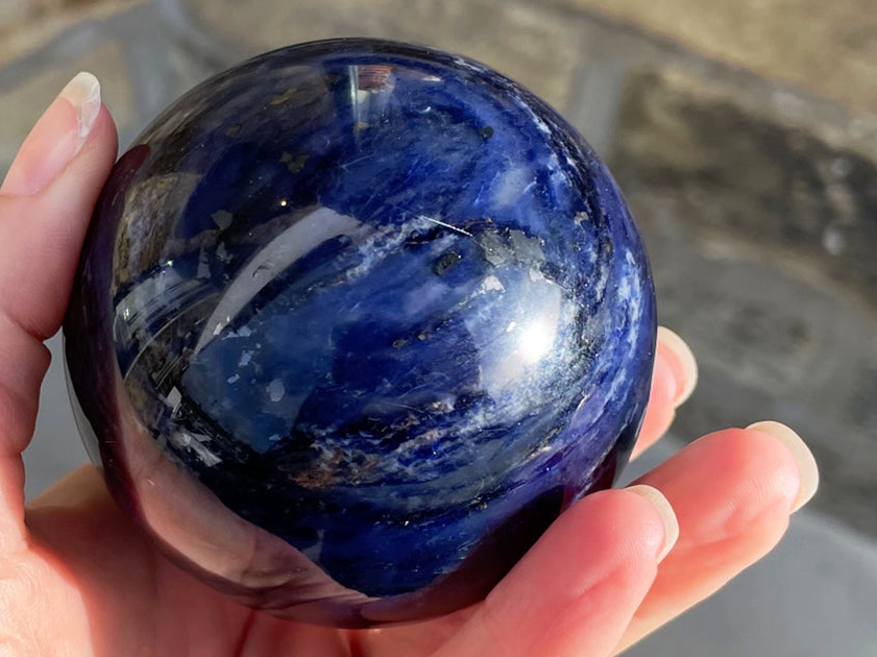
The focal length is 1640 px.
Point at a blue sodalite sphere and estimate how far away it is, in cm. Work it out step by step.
Location: (360, 330)
Edges: (142, 522), (578, 138)
Apparent size = sqrt((578 - 142)^2 + (522 - 138)^2) = 581 px
True size ≈ 7.4 cm
Depth = focal length * true size / apparent size = 1640 * 7.4 / 581 = 20.9 cm
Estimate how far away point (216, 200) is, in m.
0.209
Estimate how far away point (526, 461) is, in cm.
20.9
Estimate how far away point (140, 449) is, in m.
0.216
